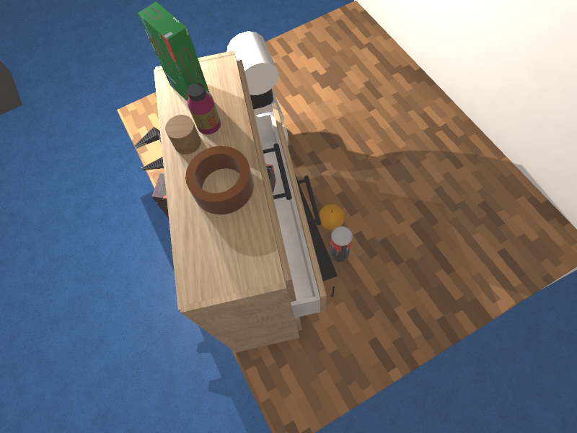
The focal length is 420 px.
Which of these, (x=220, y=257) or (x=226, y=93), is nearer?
(x=220, y=257)

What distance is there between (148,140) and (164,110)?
1.344 ft

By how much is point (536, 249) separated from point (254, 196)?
2.792ft

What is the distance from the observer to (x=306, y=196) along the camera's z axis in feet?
4.128

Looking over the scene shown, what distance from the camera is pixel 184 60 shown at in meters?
0.713

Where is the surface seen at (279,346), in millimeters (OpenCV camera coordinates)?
(-23, 335, 1080)

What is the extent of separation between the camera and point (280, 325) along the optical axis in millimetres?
894

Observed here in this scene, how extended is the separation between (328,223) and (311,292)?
0.843 ft

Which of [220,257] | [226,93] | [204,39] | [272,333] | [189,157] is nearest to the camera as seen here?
[220,257]

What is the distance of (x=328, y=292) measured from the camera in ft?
3.709

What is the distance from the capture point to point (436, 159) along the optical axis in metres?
1.283

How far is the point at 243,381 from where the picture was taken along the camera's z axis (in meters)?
1.649

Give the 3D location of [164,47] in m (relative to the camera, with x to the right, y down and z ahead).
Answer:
(-0.210, -0.284, 0.707)

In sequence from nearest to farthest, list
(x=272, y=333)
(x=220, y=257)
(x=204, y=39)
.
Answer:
(x=220, y=257), (x=272, y=333), (x=204, y=39)

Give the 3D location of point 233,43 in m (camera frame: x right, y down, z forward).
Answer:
(-0.135, -0.421, 1.024)

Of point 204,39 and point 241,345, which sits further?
point 204,39

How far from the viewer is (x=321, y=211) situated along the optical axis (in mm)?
1174

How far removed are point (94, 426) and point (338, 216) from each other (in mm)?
1283

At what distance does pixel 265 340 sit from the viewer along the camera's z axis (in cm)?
101.2

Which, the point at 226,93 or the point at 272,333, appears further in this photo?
the point at 272,333

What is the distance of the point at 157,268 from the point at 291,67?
1040 mm

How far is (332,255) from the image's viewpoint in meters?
1.142

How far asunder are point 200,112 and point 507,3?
31.80 inches
